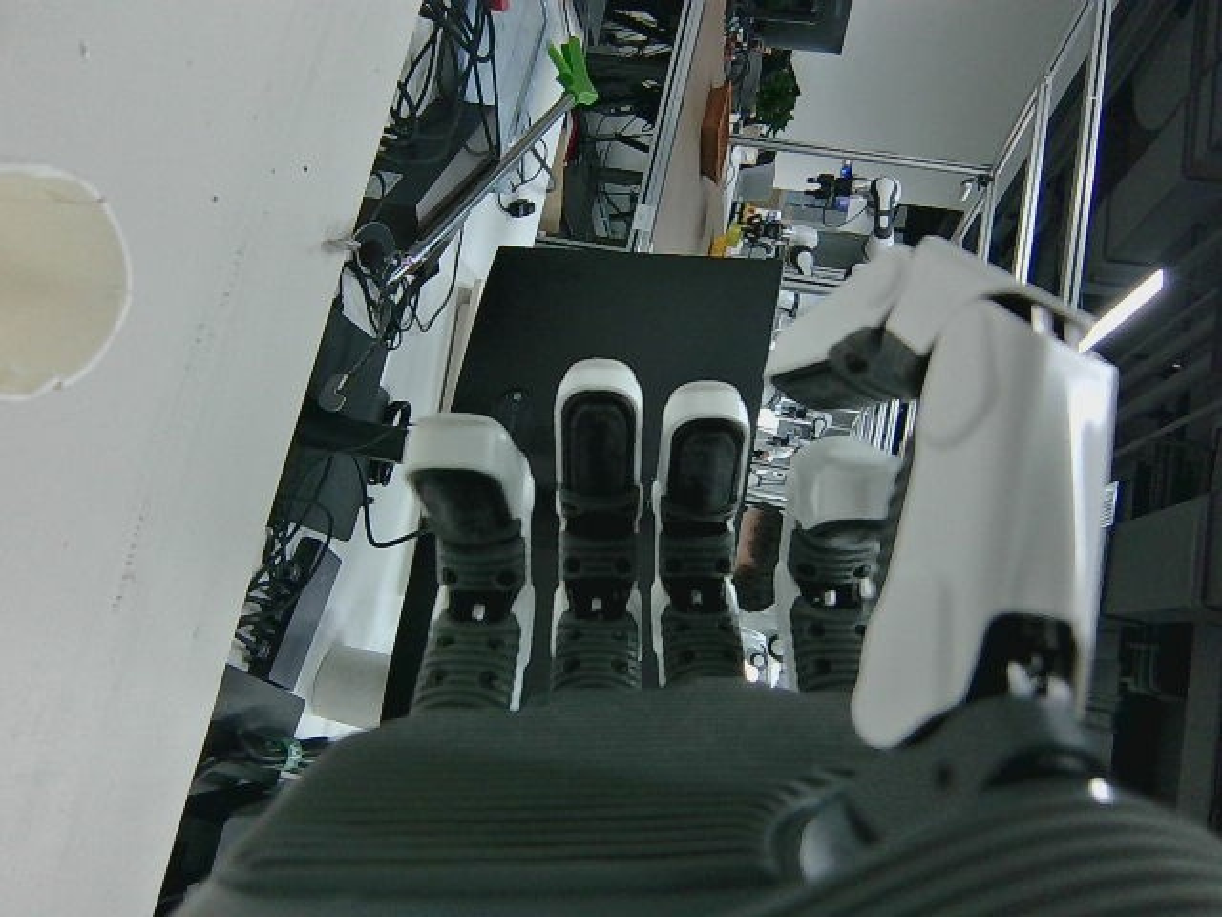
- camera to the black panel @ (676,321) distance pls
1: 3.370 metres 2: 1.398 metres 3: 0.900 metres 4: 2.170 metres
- 3
